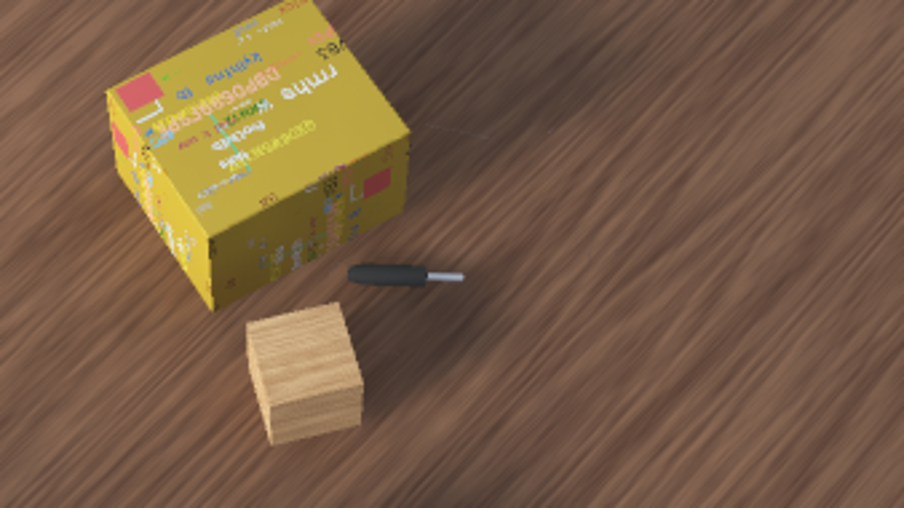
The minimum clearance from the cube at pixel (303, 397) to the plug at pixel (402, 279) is 3 centimeters.
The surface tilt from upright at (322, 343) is 90°.
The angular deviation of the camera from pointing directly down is 30°.
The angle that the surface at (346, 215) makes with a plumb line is 0°.
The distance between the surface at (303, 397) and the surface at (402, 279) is 10 centimeters.
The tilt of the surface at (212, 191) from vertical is 90°.
